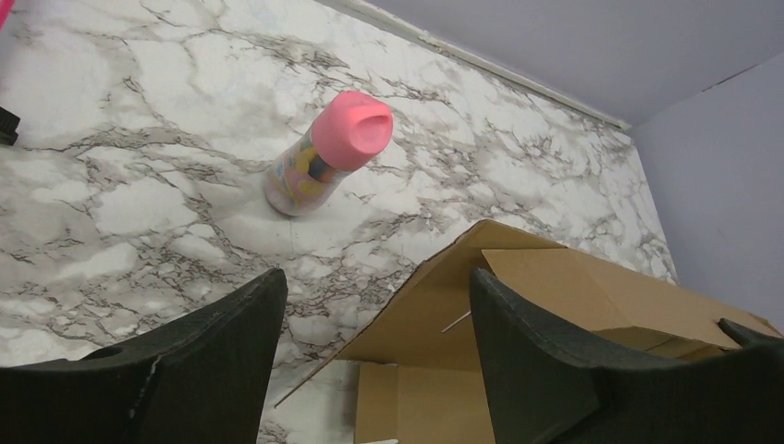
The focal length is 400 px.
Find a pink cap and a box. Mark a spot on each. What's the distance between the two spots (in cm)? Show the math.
Pink cap: at (352, 125), depth ≈ 22.6 cm
Box: at (420, 397), depth ≈ 34.5 cm
Gap in the image plane ≈ 20.9 cm
Depth gap = 34.5 - 22.6 = 11.9 cm
Straight-line distance = √(gap in the image plane² + depth gap²) = √(20.9² + 11.9²) = 24.1 cm
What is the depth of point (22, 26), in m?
0.260
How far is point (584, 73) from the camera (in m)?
0.661
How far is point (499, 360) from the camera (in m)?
0.106
